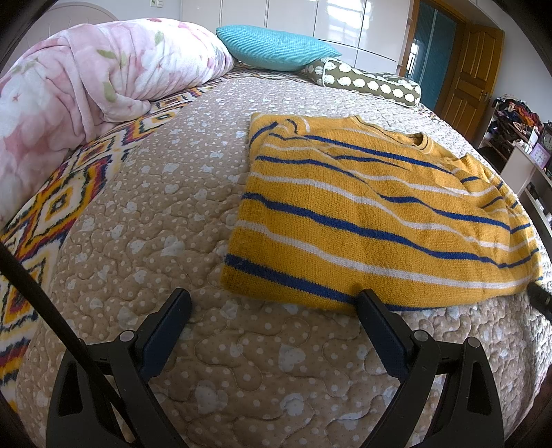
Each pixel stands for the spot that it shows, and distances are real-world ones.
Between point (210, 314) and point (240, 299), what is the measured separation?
0.77 inches

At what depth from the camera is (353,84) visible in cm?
53.3

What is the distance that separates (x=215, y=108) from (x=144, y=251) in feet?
0.989

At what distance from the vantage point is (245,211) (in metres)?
0.114

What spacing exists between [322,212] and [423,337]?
0.085 meters

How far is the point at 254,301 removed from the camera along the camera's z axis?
11.7 centimetres

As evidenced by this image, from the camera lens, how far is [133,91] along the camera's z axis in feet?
0.925

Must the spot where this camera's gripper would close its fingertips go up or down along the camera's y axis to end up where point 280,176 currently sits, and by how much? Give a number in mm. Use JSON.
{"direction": "up", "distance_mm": 69}

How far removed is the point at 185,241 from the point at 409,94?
33.37 inches

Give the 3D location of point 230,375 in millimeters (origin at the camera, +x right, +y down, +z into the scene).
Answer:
(-22, 73, 87)

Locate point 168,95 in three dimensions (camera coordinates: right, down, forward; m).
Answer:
(-0.286, -0.364, 0.435)

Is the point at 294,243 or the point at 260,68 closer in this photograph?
the point at 294,243

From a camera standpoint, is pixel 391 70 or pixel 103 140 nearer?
pixel 103 140

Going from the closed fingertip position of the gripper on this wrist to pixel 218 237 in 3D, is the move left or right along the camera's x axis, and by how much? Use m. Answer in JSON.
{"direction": "left", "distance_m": 0.039}

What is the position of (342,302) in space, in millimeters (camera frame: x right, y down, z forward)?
(36, 38, 104)

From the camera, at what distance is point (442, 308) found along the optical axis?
115 millimetres

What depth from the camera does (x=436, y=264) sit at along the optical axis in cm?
10.9

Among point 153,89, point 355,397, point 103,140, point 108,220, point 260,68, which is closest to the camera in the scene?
point 355,397

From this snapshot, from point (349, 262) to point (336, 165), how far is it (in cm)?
7.5

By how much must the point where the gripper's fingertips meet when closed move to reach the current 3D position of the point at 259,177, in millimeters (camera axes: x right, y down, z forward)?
(-9, -68, 1)

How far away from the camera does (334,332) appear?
107 millimetres

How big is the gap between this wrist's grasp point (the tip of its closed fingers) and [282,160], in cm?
8.7

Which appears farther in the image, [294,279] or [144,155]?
[144,155]

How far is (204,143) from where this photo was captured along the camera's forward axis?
22.4 cm

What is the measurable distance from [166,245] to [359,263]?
0.408 feet

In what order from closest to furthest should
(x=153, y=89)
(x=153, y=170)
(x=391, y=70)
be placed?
(x=153, y=170), (x=153, y=89), (x=391, y=70)

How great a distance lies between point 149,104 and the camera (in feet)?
1.160
